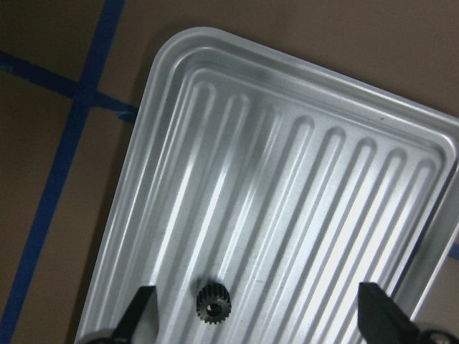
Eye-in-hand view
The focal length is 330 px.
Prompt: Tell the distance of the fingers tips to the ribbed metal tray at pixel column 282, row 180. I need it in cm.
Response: 6.9 cm

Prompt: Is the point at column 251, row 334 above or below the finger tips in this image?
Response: below

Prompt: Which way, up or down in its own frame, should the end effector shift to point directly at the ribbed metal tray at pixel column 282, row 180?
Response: up

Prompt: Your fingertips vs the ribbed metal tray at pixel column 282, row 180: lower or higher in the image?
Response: lower

